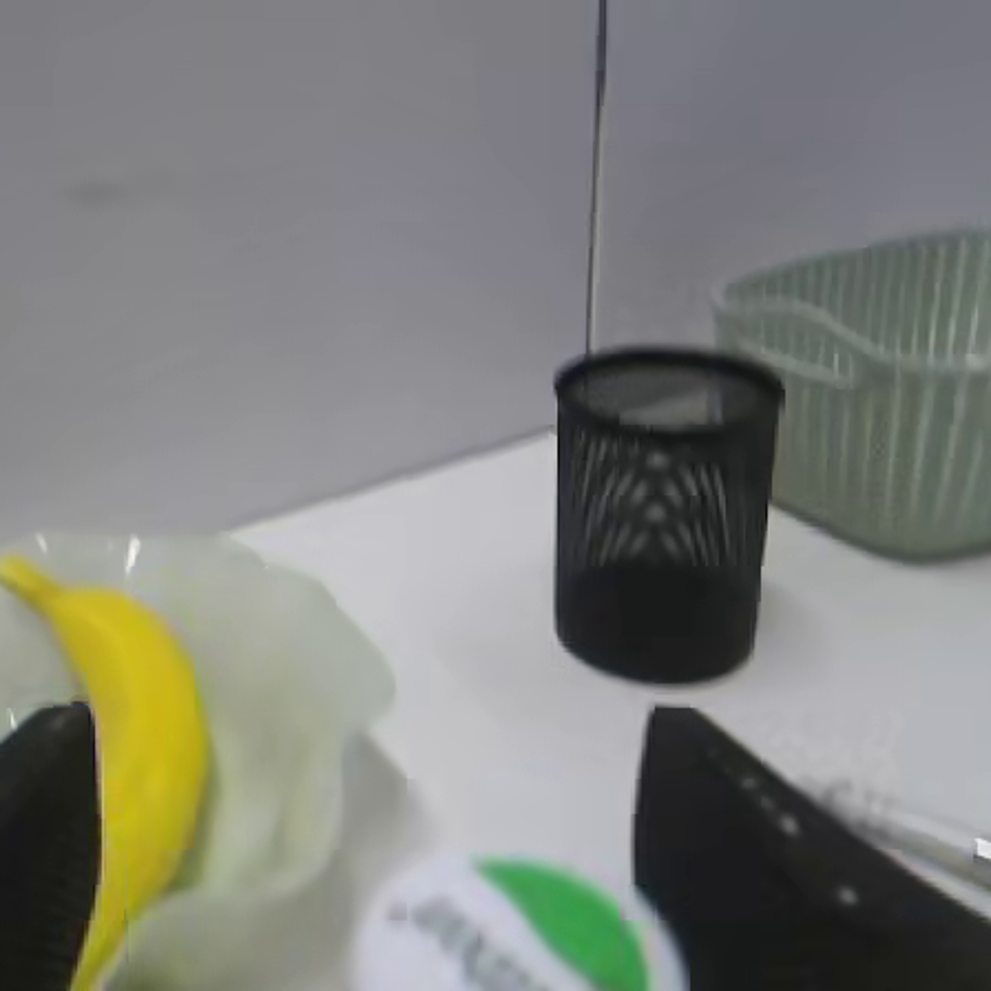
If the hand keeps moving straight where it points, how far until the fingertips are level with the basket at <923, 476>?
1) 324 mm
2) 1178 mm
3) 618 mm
1
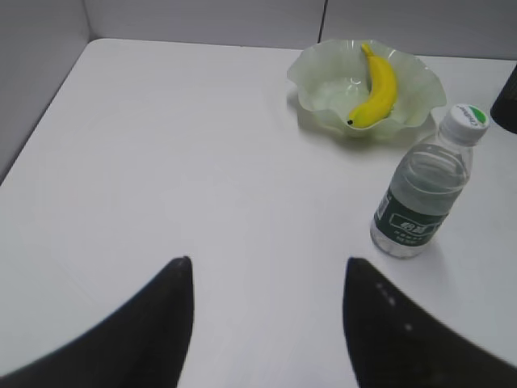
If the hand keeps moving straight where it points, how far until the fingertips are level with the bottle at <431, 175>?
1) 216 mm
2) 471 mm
1
